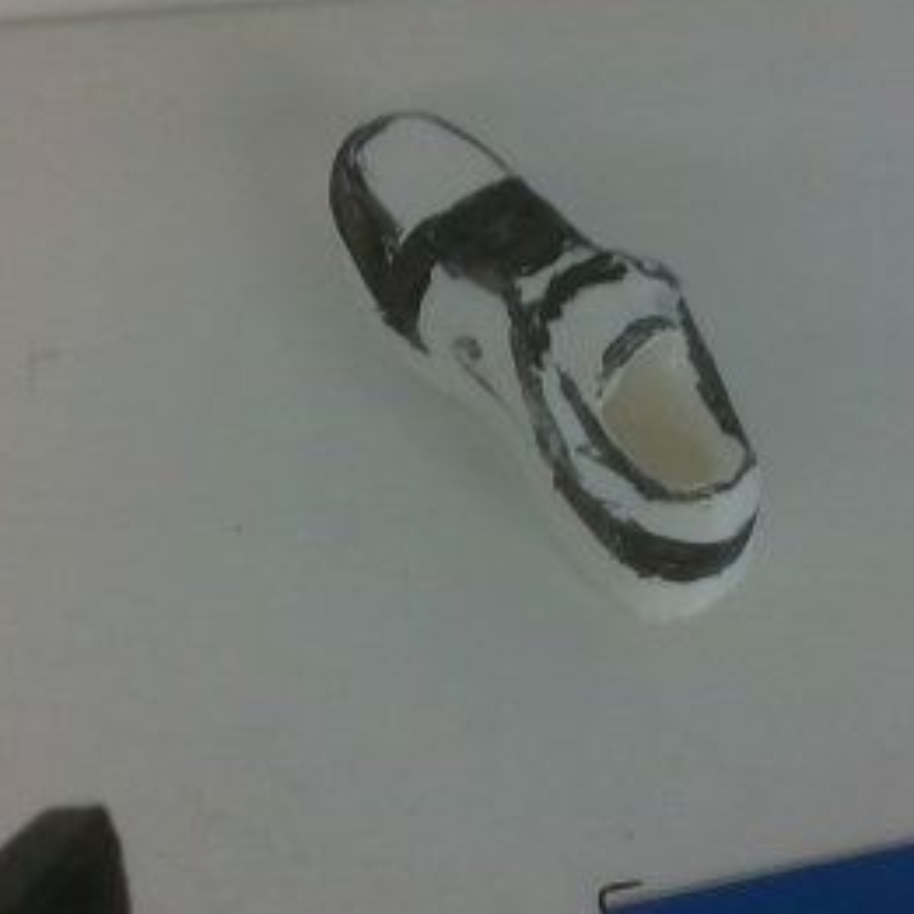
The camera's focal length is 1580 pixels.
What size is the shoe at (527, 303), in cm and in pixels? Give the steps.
Real size: about 16.0 cm
Edges: (376, 123), (745, 562)
Apparent size = sqrt((745 - 376)^2 + (562 - 123)^2) = 573 px
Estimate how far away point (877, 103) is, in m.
0.52
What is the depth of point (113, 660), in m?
0.41
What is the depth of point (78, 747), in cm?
40.1
